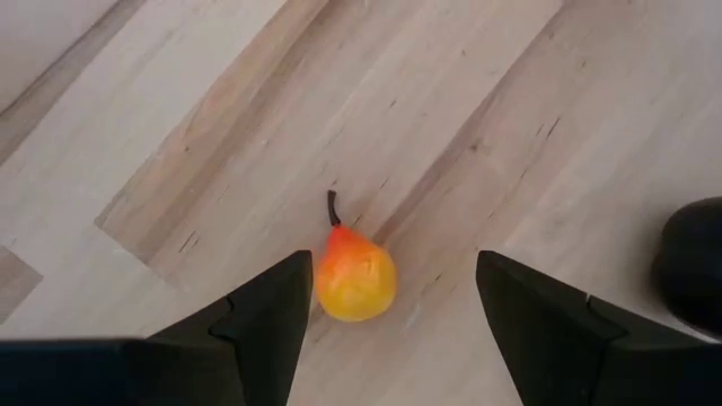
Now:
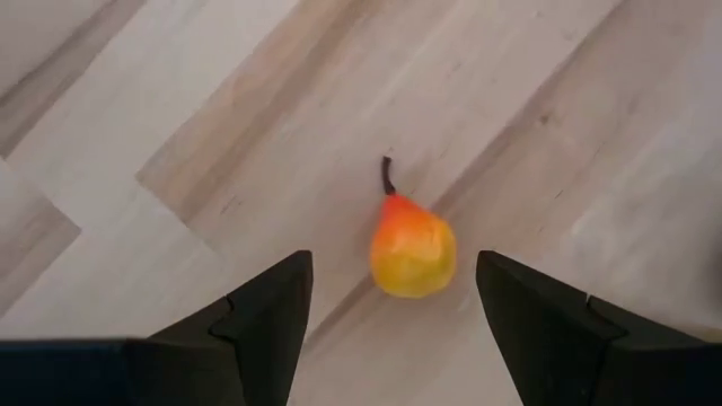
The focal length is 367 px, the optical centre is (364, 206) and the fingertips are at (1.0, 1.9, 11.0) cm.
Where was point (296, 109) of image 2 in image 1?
[244, 152]
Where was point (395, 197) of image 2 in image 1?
[340, 229]
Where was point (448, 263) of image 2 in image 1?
[387, 289]
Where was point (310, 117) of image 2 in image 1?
[258, 158]
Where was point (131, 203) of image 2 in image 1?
[90, 247]
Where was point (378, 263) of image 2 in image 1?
[325, 291]
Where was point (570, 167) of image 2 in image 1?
[499, 189]
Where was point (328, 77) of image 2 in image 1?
[273, 120]
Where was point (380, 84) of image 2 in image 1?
[321, 123]
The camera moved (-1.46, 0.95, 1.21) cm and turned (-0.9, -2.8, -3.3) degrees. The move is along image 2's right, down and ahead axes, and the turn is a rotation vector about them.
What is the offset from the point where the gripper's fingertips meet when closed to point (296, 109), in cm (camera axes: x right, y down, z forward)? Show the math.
Same point in image 1: (244, 152)
Lens distortion: small
With the camera's turn undone = (244, 152) rotated by (0.9, 2.8, 3.3) degrees = (267, 141)
Parallax in y = 141 − 109 = 32 px
Pixels from centre = 141 − 206 = -65 px
Depth = (focal length × move down − pixels from centre × move ahead) ÷ parallax = (367 × 0.95 − (-65) × 1.21) ÷ 32 = (348.65 − (-78.65)) ÷ 32 = 427.3 ÷ 32 = 13.4 cm
Right of the camera = (x − centre x) × depth ÷ focal length = (296 − 364) × 13.4 ÷ 367 = -2.5 cm
Down from the camera = (y − centre y) × depth ÷ focal length = (109 − 206) × 13.4 ÷ 367 = -3.5 cm
Offset = (right, down, depth) − fingertips = (-2.5, -3.5, 13.4) − (1.0, 1.9, 11.0) = (-3.5, -5.4, 2.4) cm
Between the fingers? no
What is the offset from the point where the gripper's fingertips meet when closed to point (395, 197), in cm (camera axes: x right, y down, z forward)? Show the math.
Same point in image 1: (340, 229)
Lens distortion: small
With the camera's turn undone = (340, 229) rotated by (0.9, 2.8, 3.3) degrees = (357, 222)
Parallax in x = 357 − 395 = -38 px
Pixels from centre = 357 − 364 = -7 px
Depth = (focal length × move right − pixels from centre × move ahead) ÷ parallax = (367 × (-1.46) − (-7) × 1.21) ÷ (-38) = (-535.82 − (-8.47)) ÷ (-38) = -527.35 ÷ (-38) = 13.9 cm
Right of the camera = (x − centre x) × depth ÷ focal length = (395 − 364) × 13.9 ÷ 367 = 1.2 cm
Down from the camera = (y − centre y) × depth ÷ focal length = (197 − 206) × 13.9 ÷ 367 = -0.3 cm
Offset = (right, down, depth) − fingertips = (1.2, -0.3, 13.9) − (1.0, 1.9, 11.0) = (0.2, -2.2, 2.9) cm
Between the fingers? no
